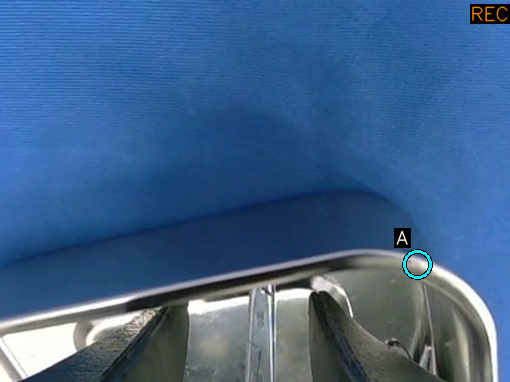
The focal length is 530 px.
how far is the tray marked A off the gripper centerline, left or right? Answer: Right 36 millimetres.
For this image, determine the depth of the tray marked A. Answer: 108 millimetres.
